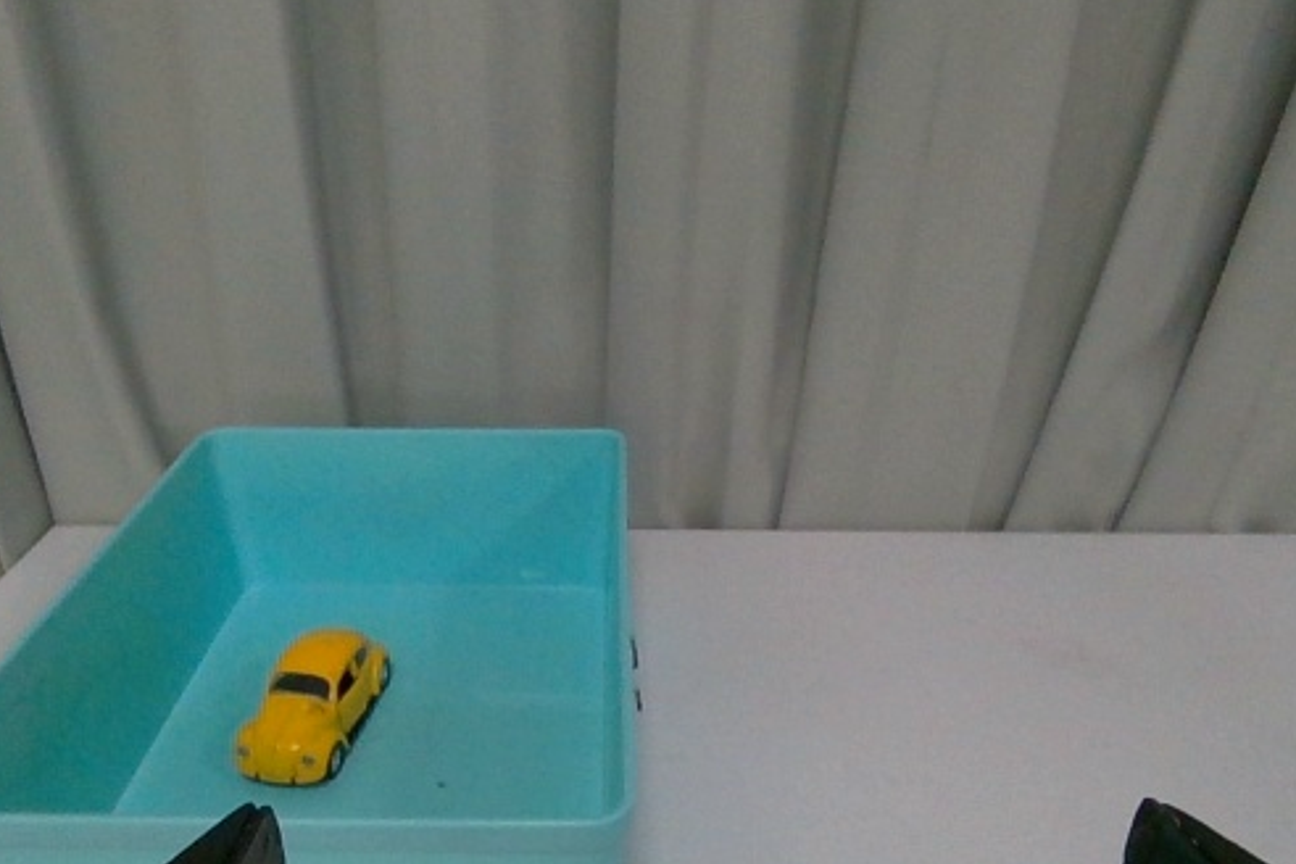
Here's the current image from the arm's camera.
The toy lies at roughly 18.7 inches from the camera.
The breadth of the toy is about 1.7 inches.
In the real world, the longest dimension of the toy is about 3.1 inches.
